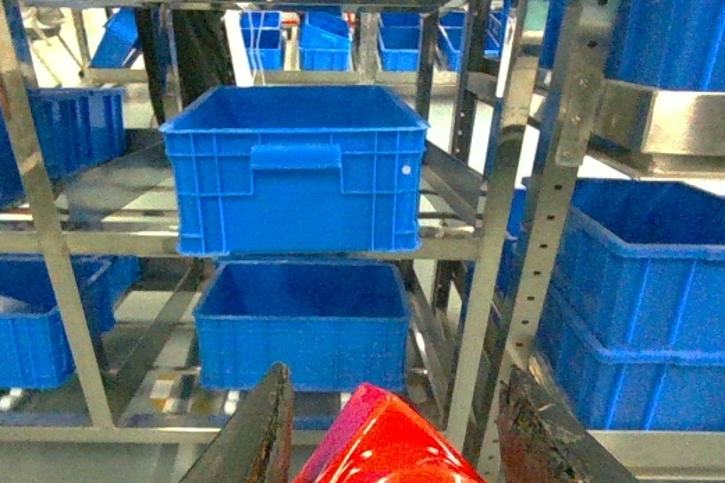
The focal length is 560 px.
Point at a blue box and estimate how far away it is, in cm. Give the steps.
Location: (331, 320)
Edge pixels: (196, 325), (408, 325)
Size in the image = 408 - 196 = 212 px
True size ~ 40.7 cm
Depth = focal length * true size / size in the image = 560 * 40.7 / 212 = 107.5 cm
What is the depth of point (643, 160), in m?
0.683
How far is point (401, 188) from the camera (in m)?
0.696
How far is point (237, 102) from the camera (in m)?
1.027
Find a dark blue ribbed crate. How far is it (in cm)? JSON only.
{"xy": [18, 348], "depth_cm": 109.2}
